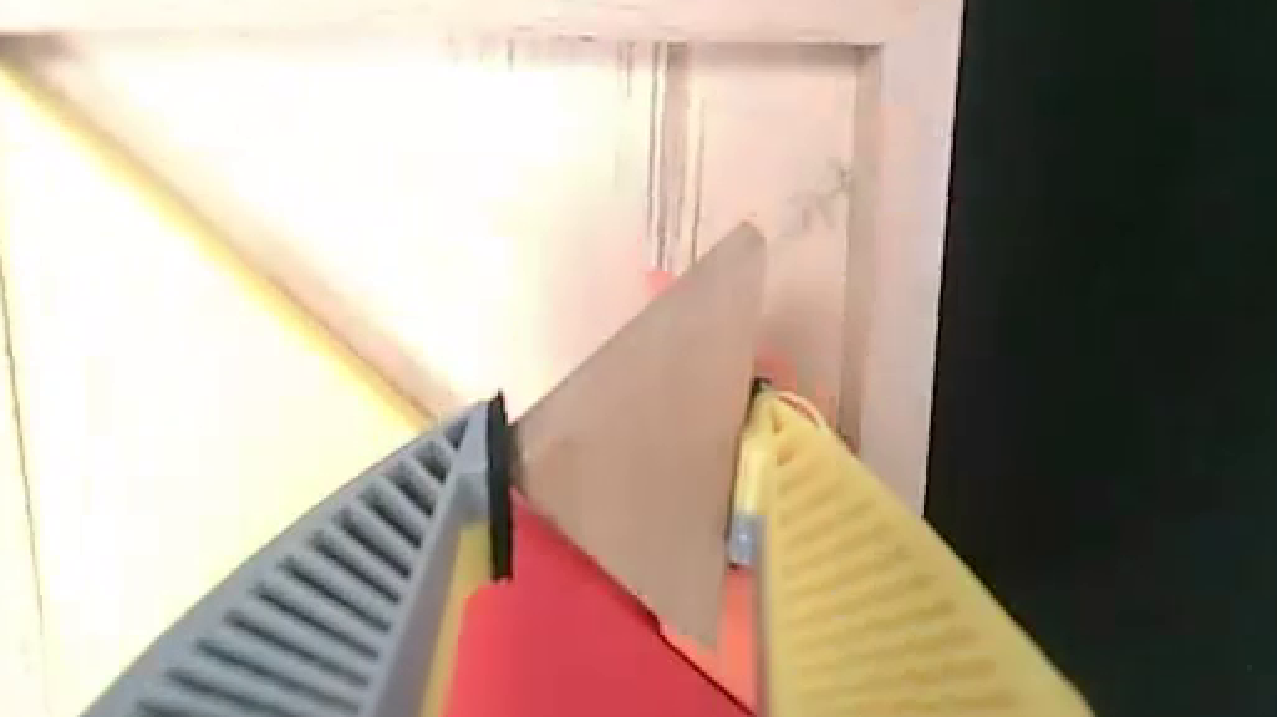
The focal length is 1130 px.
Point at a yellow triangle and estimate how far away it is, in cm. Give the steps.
Pixel: (190, 412)
Edges: (19, 397), (355, 359)
Span in the image = sqrt((355 - 19)**2 + (397 - 359)**2) = 338 px
Physical span ~ 3.7 cm
Depth = focal length * physical span / span in the image = 1130 * 3.7 / 338 = 12.4 cm
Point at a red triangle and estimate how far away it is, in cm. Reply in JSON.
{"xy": [573, 700], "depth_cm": 14.9}
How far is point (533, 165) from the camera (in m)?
0.134
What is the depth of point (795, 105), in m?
0.136
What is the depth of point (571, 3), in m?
0.127
